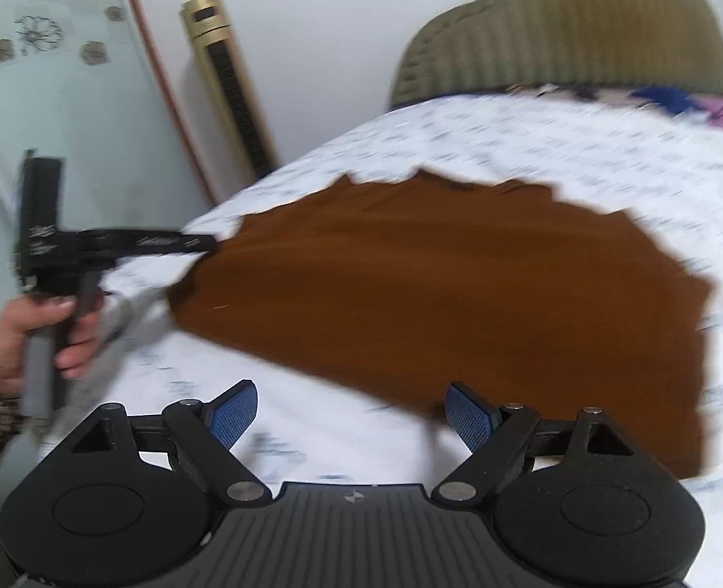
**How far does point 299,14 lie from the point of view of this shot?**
Close to 90.6 centimeters.

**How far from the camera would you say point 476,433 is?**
Looks like 10.1 centimeters.

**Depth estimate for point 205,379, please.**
25.0 centimeters, roughly.

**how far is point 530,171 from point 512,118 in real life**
Around 21.1 centimeters, point to point.

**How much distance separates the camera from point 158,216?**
Roughly 95.8 centimeters from the viewpoint.

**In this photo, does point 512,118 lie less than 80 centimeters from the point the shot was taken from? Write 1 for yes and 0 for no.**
1

